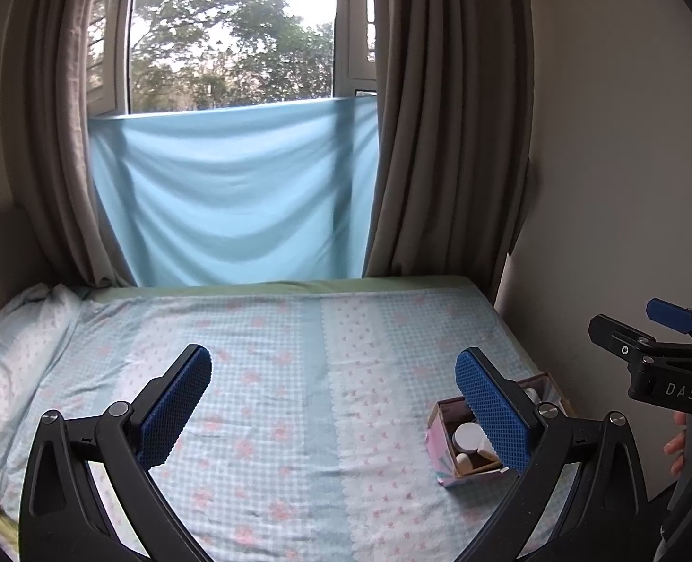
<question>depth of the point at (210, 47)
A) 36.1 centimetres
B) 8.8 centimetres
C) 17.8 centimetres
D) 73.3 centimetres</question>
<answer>D</answer>
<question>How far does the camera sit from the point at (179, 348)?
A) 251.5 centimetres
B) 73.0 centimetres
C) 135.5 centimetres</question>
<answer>B</answer>
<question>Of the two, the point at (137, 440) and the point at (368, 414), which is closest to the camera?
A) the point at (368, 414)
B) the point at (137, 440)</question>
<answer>B</answer>
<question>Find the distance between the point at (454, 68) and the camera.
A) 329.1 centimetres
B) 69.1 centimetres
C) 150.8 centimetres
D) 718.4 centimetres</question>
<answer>B</answer>
